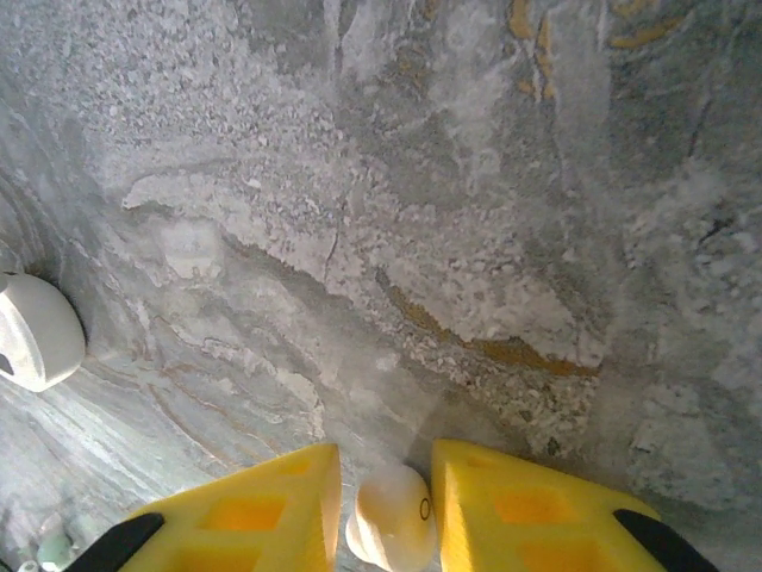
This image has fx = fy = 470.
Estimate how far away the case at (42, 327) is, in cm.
15.8
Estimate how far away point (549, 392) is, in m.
0.075
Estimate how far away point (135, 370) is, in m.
0.152
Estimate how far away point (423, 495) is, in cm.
9.2
